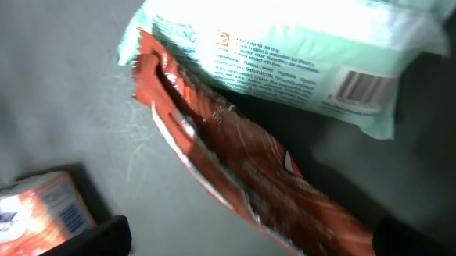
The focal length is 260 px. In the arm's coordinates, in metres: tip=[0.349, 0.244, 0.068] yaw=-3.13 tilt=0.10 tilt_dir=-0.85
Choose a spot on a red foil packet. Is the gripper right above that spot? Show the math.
Red foil packet: pixel (234, 157)
Going straight down, the gripper lands at: (250, 210)
Error right in the image: about -0.008 m
Error up in the image: about 0.019 m
Image right, in the arm's axes = (cos(yaw), sin(yaw)) = (cos(-3.13), sin(-3.13)) = (-1.000, -0.012)
Image up, in the arm's axes = (-sin(yaw), cos(yaw)) = (0.012, -1.000)
Move = error right * image right + error up * image up = -0.008 * (-1.000, -0.012) + 0.019 * (0.012, -1.000) = (0.008, -0.019) m
Target = tip + move = (0.349, 0.244) + (0.008, -0.019) = (0.357, 0.225) m
Distance to move = sqrt(0.008^2 + (-0.019)^2) = 0.021 m
Lined up (within 0.02 m)? 0.021 >= 0.02, so no
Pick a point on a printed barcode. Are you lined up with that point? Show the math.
Printed barcode: pixel (366, 90)
Going straight down, the gripper lands at: (250, 210)
Error right in the image: about 0.044 m
Error up in the image: about 0.049 m
Image right, in the arm's axes = (cos(yaw), sin(yaw)) = (cos(-3.13), sin(-3.13)) = (-1.000, -0.012)
Image up, in the arm's axes = (-sin(yaw), cos(yaw)) = (0.012, -1.000)
Move = error right * image right + error up * image up = 0.044 * (-1.000, -0.012) + 0.049 * (0.012, -1.000) = (-0.043, -0.050) m
Target = tip + move = (0.349, 0.244) + (-0.043, -0.050) = (0.306, 0.194) m
Distance to move = sqrt((-0.043)^2 + (-0.050)^2) = 0.066 m
Lined up (within 0.02 m)? 0.066 >= 0.02, so no
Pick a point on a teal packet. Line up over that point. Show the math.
Teal packet: pixel (315, 55)
Going straight down, the gripper lands at: (250, 210)
Error right in the image: about 0.022 m
Error up in the image: about 0.062 m
Image right, in the arm's axes = (cos(yaw), sin(yaw)) = (cos(-3.13), sin(-3.13)) = (-1.000, -0.012)
Image up, in the arm's axes = (-sin(yaw), cos(yaw)) = (0.012, -1.000)
Move = error right * image right + error up * image up = 0.022 * (-1.000, -0.012) + 0.062 * (0.012, -1.000) = (-0.021, -0.062) m
Target = tip + move = (0.349, 0.244) + (-0.021, -0.062) = (0.328, 0.182) m
Distance to move = sqrt((-0.021)^2 + (-0.062)^2) = 0.065 m
Lined up before the move (within 0.02 m)? 0.065 >= 0.02, so no
